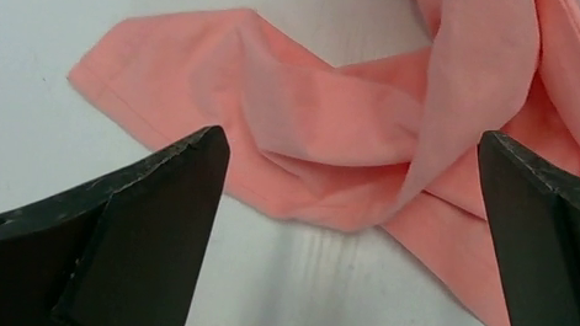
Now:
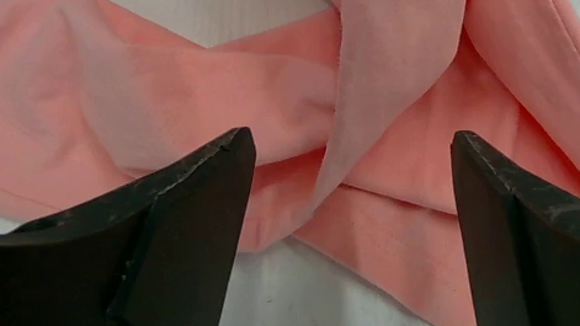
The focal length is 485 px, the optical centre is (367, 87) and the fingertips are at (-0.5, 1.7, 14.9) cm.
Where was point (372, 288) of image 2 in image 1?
[434, 278]
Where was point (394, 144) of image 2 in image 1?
[467, 167]
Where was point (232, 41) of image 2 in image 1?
[353, 64]
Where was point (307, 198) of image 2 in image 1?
[393, 198]
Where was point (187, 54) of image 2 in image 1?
[318, 74]
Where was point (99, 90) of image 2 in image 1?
[254, 90]
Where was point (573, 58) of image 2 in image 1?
out of view
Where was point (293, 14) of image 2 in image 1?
[403, 47]
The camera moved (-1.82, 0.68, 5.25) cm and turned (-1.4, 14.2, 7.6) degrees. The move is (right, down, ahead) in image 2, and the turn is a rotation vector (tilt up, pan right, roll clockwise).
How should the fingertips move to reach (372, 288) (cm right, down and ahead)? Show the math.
In image 1: (434, 278)
Lens distortion: small
Without the rotation = (434, 278) rotated by (1.4, -14.2, -7.6) degrees = (337, 260)
Disparity in x = 337 - 372 = -35 px
Pixels from centre = 337 - 367 = -30 px
Depth = (focal length · move right - pixels from centre · move ahead) / disparity = (485 · (-1.82) - (-30) · 5.25) / (-35) = (-882.7 - (-157.5)) / (-35) = -725.2 / (-35) = 20.7 cm
Right of the camera = (x - centre x) · depth / focal length = (372 - 367) · 20.7 / 485 = 0.2 cm
Down from the camera = (y - centre y) · depth / focal length = (288 - 87) · 20.7 / 485 = 8.6 cm
From the fingertips = (right, down, depth) - fingertips = (0.2, 8.6, 20.7) - (-0.5, 1.7, 14.9) = (0.7, 6.9, 5.8) cm
Between the fingers? no
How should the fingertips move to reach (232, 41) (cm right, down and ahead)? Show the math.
In image 1: (353, 64)
Lens distortion: small
Without the rotation = (353, 64) rotated by (1.4, -14.2, -7.6) degrees = (226, 61)
Disparity in y = 61 - 41 = 20 px
Pixels from centre = 61 - 87 = -26 px
Depth = (focal length · move down - pixels from centre · move ahead) / disparity = (485 · 0.68 - (-26) · 5.25) / 20 = (329.8 - (-136.5)) / 20 = 466.3 / 20 = 23.3 cm
Right of the camera = (x - centre x) · depth / focal length = (232 - 367) · 23.3 / 485 = -6.5 cm
Down from the camera = (y - centre y) · depth / focal length = (41 - 87) · 23.3 / 485 = -2.2 cm
From the fingertips = (right, down, depth) - fingertips = (-6.5, -2.2, 23.3) - (-0.5, 1.7, 14.9) = (-6.0, -3.9, 8.4) cm
Between the fingers? no
